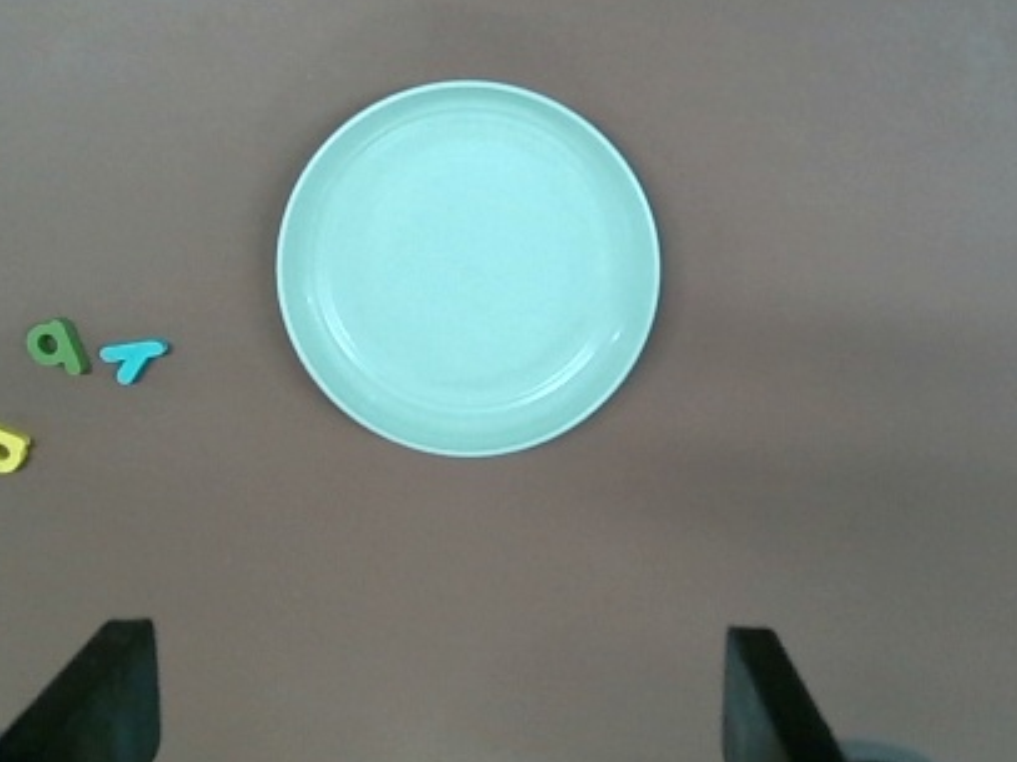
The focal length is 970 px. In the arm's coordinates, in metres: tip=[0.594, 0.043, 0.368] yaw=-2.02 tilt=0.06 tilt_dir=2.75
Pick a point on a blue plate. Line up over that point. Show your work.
Blue plate: at (471, 268)
Where the gripper would land: (484, 287)
Offset right in the image ≈ -0.007 m
Offset up in the image ≈ 0.010 m
Image right, in the arm's axes = (cos(yaw), sin(yaw)) = (cos(-2.02), sin(-2.02)) = (-0.434, -0.901)
Image up, in the arm's axes = (-sin(yaw), cos(yaw)) = (0.901, -0.434)
Move = offset right × image right + offset up × image up = -0.007 × (-0.434, -0.901) + 0.010 × (0.901, -0.434) = (0.012, 0.002) m
Goal = tip + move = (0.594, 0.043) + (0.012, 0.002) = (0.606, 0.045) m
Distance to move = √(0.012² + 0.002²) = 0.012 m
Lined up to begin with (within 0.02 m)? 0.012 < 0.02, so yes
